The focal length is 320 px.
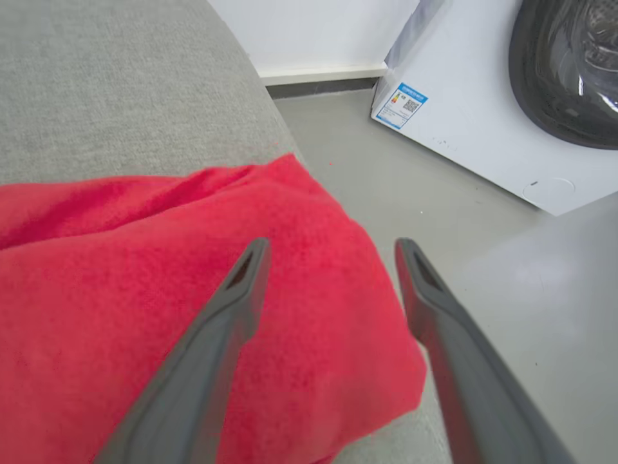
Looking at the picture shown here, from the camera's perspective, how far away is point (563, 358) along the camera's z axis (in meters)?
0.68

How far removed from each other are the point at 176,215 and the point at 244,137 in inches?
3.39

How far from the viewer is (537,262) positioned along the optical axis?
789mm

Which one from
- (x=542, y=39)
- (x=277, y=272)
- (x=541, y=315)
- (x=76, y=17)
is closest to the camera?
(x=277, y=272)

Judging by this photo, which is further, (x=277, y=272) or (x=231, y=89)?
(x=231, y=89)

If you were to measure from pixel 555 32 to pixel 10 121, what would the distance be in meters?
0.66

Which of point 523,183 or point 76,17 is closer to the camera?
point 76,17

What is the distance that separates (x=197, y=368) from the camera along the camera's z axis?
6.6 centimetres

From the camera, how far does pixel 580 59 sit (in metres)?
0.48

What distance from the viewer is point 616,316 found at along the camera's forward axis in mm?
785

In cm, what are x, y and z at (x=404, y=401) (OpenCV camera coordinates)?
(4.3, 7.6, 13.9)

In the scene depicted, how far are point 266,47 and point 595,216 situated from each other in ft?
3.65

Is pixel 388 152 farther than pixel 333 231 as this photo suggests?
Yes

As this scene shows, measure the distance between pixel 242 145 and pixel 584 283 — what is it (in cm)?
101.7

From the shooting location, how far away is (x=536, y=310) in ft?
2.35

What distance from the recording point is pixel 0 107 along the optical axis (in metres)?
0.15

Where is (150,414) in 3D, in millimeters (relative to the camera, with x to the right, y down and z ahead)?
(-29, 33, 58)

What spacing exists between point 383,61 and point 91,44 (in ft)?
2.33

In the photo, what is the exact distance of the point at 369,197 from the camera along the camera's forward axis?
2.262ft

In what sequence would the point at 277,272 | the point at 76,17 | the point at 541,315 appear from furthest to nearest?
the point at 541,315 → the point at 76,17 → the point at 277,272

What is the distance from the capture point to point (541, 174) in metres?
0.82

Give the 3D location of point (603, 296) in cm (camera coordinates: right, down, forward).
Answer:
(81.2, 17.8, 80.4)

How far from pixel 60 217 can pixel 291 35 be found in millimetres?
561
